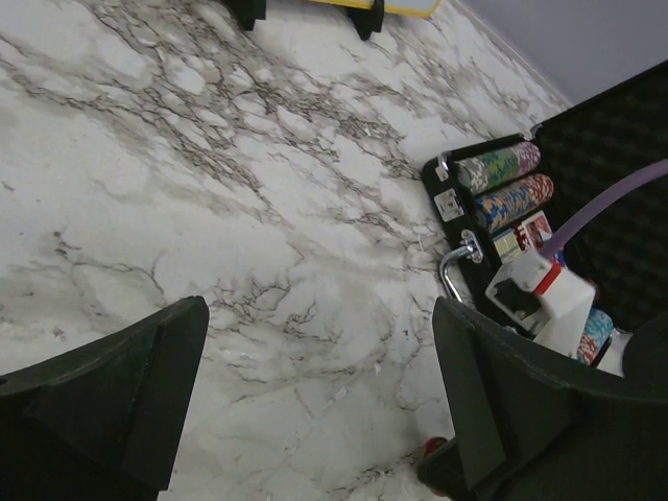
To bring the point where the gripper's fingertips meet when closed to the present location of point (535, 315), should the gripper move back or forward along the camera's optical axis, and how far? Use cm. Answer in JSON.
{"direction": "forward", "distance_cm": 8.1}

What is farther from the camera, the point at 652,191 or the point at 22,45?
the point at 652,191

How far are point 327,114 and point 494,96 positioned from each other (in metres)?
0.336

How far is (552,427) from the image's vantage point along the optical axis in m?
0.069

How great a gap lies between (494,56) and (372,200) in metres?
0.414

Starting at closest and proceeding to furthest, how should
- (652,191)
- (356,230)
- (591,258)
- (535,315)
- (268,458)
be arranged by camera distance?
(535,315) < (268,458) < (356,230) < (652,191) < (591,258)

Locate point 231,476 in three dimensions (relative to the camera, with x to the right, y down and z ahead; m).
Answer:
(-0.064, 0.133, 0.244)

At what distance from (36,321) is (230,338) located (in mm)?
105

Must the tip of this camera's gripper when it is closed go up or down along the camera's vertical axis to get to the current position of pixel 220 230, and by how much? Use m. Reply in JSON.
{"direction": "up", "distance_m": 0.036}

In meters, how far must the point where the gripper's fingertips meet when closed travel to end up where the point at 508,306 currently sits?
0.141

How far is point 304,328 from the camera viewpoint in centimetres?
30.1

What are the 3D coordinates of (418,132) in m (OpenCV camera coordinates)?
(0.089, -0.137, 0.452)

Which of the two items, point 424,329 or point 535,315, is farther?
point 424,329

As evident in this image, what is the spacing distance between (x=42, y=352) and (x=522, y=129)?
0.641m

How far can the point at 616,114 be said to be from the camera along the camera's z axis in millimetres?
483

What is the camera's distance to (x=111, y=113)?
0.258 metres

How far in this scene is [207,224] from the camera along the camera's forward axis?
0.277 m

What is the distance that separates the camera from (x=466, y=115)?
0.524 meters

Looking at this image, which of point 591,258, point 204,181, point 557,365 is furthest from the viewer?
point 591,258

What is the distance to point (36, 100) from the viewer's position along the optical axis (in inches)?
9.20

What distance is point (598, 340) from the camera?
47.7cm

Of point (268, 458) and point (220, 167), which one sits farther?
point (220, 167)

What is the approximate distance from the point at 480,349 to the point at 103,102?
26.9 cm

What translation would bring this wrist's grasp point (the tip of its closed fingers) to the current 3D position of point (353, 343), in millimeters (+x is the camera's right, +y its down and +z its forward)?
(19, 51, 174)

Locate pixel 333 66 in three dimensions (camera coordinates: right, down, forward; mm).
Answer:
(-4, -184, 396)

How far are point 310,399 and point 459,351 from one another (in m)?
0.193

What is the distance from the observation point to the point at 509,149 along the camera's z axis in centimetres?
47.6
